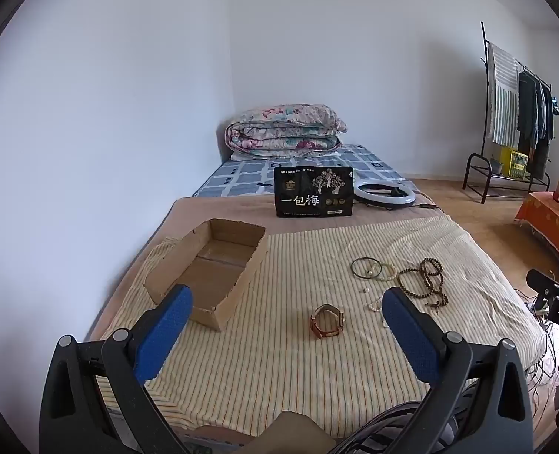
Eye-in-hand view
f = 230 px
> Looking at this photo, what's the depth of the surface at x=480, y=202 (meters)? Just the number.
1.423
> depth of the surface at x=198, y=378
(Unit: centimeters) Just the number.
27.6
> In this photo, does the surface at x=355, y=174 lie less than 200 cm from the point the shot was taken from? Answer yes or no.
Yes.
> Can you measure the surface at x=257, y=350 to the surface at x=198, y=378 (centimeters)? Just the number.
10.7
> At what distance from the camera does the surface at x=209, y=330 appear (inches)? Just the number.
14.1
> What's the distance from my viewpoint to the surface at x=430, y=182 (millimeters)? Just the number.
1829
